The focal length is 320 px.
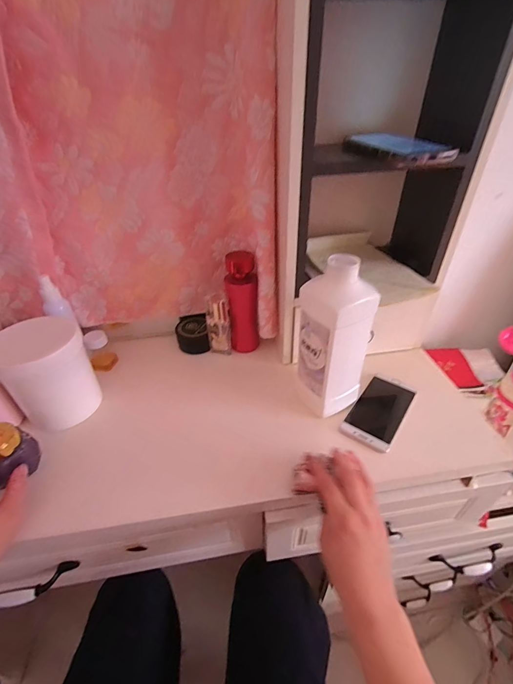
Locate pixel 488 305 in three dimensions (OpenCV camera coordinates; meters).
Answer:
(0.584, -0.091, 0.817)

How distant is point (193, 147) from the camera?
48.0 centimetres

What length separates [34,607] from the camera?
32.68 inches

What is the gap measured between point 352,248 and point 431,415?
0.992 feet

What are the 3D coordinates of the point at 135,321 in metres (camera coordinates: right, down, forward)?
(-0.235, -0.040, 0.631)

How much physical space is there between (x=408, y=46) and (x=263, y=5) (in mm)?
212

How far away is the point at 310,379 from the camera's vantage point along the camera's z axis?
468mm

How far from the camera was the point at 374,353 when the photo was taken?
615 millimetres

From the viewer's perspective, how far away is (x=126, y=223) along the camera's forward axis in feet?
1.700

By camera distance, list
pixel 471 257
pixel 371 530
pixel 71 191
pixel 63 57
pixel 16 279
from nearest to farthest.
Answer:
pixel 371 530 < pixel 63 57 < pixel 71 191 < pixel 16 279 < pixel 471 257

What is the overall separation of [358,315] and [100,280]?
1.452 feet

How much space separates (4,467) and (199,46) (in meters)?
0.581

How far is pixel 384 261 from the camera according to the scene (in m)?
0.547

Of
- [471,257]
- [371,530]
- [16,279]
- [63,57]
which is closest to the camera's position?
[371,530]

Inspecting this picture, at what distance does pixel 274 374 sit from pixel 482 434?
32.1 cm

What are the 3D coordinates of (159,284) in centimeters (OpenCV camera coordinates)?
(-17.7, -10.6, 59.7)

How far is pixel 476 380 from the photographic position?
741mm

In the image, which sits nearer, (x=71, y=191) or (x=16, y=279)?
(x=71, y=191)

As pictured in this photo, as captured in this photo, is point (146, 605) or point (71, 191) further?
point (146, 605)

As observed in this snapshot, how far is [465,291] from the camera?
2.643 ft

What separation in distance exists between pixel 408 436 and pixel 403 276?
0.244 meters

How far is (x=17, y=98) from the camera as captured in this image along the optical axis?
393 mm

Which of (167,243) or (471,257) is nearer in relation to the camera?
(167,243)
